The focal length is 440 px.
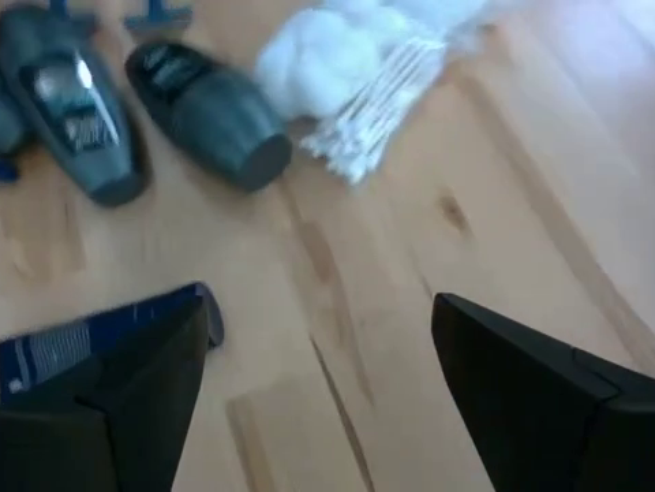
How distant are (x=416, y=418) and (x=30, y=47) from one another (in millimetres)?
241

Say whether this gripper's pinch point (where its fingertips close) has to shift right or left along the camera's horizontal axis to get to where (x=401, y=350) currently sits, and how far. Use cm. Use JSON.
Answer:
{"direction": "right", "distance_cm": 3.0}

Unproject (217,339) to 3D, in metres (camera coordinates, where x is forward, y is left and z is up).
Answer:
(0.178, 0.045, -0.038)

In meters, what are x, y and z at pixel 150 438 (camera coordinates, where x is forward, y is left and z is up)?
(0.070, 0.029, -0.031)

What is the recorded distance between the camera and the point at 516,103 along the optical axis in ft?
0.782

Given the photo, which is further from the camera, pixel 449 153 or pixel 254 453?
pixel 449 153

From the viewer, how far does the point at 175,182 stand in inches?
8.60

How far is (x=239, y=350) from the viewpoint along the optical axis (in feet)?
0.623

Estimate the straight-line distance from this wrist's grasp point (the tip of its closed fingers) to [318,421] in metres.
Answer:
0.089

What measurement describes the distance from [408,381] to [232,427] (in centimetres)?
7.5

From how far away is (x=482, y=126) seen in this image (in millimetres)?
233

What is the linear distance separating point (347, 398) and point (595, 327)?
11.0 centimetres

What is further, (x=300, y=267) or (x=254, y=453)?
(x=300, y=267)

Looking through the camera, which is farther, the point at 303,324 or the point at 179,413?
the point at 303,324

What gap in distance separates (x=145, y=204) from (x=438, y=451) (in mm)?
172

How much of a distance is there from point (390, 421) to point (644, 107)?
204 mm

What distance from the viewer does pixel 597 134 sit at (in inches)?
9.14

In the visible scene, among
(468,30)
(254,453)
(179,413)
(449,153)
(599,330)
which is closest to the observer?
(179,413)

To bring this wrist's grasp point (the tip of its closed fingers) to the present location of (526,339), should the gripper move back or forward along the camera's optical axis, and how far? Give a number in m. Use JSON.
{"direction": "back", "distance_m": 0.027}

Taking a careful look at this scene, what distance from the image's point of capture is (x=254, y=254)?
20.6 centimetres

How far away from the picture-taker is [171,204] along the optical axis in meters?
0.214

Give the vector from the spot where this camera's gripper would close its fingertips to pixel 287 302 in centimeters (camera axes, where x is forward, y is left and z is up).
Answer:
(8.8, 1.9, -0.7)

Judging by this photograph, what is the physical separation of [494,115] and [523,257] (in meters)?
0.077

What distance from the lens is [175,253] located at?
0.205 metres

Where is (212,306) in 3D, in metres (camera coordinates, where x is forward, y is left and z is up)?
(0.187, 0.050, -0.026)

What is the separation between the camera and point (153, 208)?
21.3 cm

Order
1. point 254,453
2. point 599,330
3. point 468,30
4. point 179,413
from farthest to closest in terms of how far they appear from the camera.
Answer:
point 468,30
point 599,330
point 254,453
point 179,413
